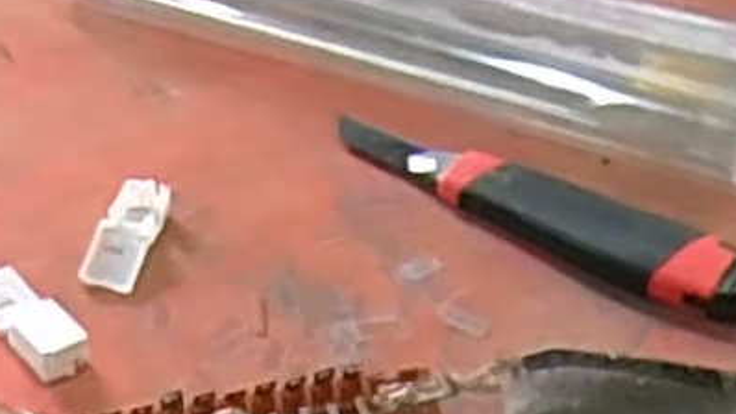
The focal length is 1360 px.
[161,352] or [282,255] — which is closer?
[161,352]

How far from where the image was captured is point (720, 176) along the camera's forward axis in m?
0.594

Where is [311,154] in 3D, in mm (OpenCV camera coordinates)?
(-24, -22, 581)

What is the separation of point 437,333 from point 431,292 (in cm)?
2.2

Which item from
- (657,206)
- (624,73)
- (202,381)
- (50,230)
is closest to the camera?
(202,381)

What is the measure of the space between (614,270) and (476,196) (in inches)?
2.57

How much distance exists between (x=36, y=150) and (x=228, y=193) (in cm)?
8.1

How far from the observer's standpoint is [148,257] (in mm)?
511

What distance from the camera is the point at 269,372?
473 millimetres

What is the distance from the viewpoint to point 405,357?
0.487 meters

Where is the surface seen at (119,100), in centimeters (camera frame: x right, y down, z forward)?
(-10.8, -4.6, 59.8)

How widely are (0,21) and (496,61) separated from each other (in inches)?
9.17

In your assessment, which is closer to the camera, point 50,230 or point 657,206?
point 50,230

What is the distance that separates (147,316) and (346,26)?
0.230 meters

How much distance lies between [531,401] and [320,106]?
0.678 feet

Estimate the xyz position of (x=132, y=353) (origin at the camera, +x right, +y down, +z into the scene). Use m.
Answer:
(-0.081, 0.050, 0.473)

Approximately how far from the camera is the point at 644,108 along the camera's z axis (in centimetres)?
62.8

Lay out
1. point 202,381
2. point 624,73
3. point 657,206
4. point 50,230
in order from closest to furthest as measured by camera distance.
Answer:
1. point 202,381
2. point 50,230
3. point 657,206
4. point 624,73

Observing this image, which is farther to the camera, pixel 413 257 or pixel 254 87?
pixel 254 87

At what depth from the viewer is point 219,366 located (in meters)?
0.474

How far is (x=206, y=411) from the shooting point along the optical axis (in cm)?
44.1

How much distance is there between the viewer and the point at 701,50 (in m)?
0.675

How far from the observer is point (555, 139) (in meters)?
0.605
